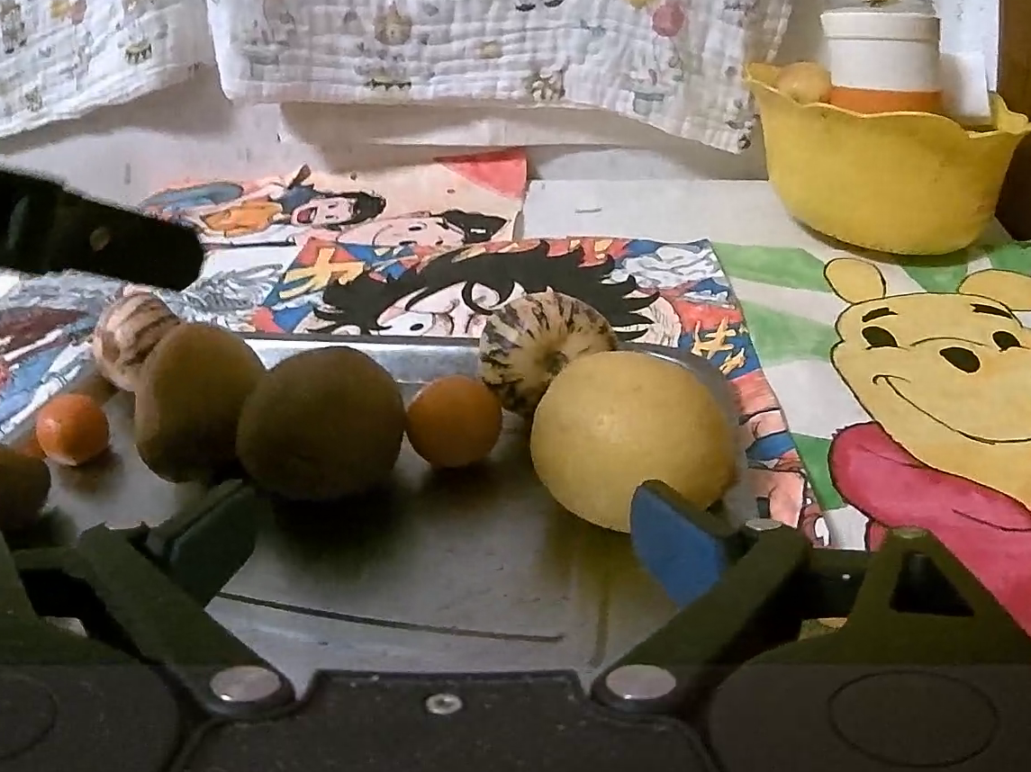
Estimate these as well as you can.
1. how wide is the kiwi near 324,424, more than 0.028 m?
Yes
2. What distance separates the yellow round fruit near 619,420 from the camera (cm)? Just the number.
18.0
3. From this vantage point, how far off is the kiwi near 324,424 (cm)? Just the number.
21.0
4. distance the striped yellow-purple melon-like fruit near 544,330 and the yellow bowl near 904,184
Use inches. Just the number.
9.9
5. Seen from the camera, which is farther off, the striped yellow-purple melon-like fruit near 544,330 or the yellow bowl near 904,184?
yellow bowl
